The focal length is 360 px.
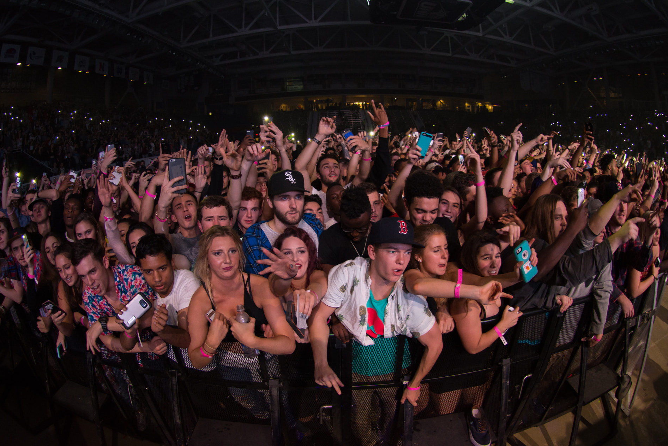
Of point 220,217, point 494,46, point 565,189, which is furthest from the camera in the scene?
point 494,46

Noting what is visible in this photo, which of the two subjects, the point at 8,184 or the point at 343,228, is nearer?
the point at 343,228

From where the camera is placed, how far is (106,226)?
2.93 m

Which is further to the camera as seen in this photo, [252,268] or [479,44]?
[479,44]

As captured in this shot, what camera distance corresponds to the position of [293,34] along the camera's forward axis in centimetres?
2164

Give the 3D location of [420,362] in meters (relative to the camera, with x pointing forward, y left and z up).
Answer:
(2.06, -0.49, -0.79)

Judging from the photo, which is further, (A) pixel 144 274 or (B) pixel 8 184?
(B) pixel 8 184

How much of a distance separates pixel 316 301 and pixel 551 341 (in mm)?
1621

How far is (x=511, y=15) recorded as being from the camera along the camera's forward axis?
1676 centimetres

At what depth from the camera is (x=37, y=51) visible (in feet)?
50.4

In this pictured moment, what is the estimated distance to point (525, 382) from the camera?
2574mm

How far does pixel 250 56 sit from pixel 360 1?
8.25 metres

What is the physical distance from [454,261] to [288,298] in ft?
4.16

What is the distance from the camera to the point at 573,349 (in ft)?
8.63

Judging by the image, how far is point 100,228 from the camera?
328 cm

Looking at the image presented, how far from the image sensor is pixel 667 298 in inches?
207

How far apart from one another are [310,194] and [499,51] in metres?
25.5

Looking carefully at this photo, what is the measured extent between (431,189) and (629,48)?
72.7ft

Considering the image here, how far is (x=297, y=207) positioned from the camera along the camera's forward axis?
8.83 ft

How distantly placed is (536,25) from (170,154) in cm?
2175

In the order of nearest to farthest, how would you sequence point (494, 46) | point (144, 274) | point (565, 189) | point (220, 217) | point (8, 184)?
point (144, 274), point (220, 217), point (565, 189), point (8, 184), point (494, 46)

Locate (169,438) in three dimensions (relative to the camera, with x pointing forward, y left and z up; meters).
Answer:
(2.56, 1.18, -1.54)

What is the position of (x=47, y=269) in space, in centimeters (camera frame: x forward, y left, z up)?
(281, 229, -37)
